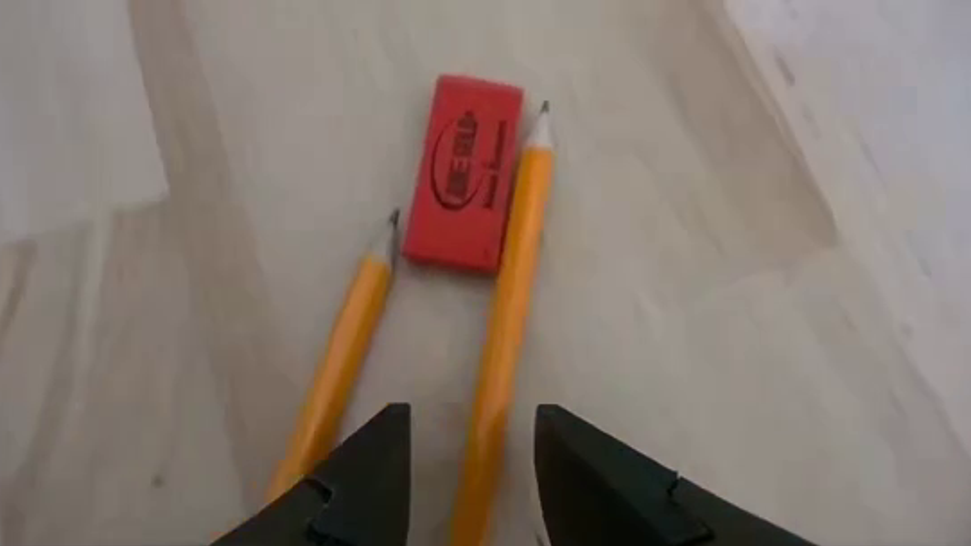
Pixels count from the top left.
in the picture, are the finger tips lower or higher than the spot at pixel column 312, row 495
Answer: Higher.
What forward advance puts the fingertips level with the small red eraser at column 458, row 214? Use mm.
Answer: 21 millimeters.
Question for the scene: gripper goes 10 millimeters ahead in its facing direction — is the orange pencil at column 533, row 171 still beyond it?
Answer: Yes.
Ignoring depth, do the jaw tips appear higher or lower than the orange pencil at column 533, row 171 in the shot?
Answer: Lower.
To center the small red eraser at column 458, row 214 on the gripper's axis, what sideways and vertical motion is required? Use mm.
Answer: 4 millimeters left, 36 millimeters up.
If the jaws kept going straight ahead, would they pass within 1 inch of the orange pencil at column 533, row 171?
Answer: No.
